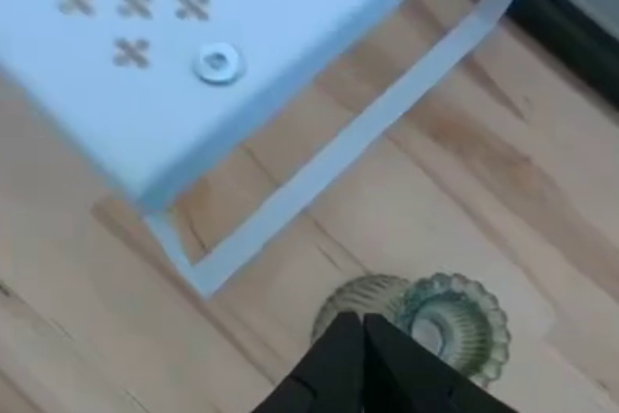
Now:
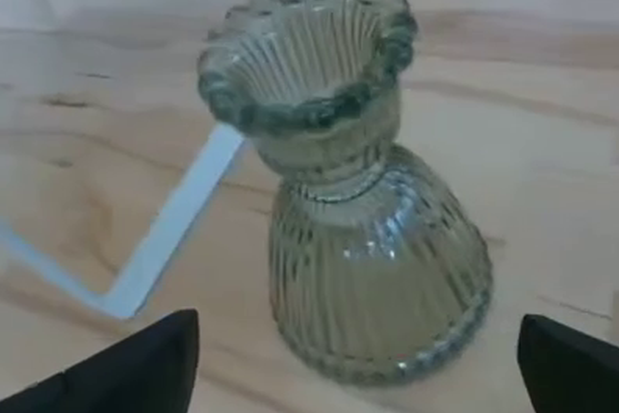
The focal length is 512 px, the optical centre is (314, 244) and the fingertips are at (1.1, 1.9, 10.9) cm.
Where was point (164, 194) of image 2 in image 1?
[258, 199]
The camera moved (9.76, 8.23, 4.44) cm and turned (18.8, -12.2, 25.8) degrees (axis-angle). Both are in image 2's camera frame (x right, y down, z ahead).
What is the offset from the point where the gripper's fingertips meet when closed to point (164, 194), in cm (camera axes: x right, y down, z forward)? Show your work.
Match in image 1: (258, 199)
Lens distortion: small
Corrected for the turn = (258, 199) rotated by (-18.8, 12.2, -25.8) degrees = (389, 369)
Disparity in x = 389 - 164 = 225 px
Pixels from centre = 389 - 314 = 75 px
Depth = (focal length * move right - pixels from centre * move ahead) / disparity = (512 * 9.76 - 75 * 4.44) / 225 = (4997.12 - 333) / 225 = 4664.12 / 225 = 20.7 cm
Right of the camera = (x - centre x) * depth / focal length = (164 - 314) * 20.7 / 512 = -6.1 cm
Down from the camera = (y - centre y) * depth / focal length = (194 - 244) * 20.7 / 512 = -2.0 cm
From the fingertips = (right, down, depth) - fingertips = (-6.1, -2.0, 20.7) - (1.1, 1.9, 10.9) = (-7.2, -3.9, 9.8) cm
Between the fingers? no
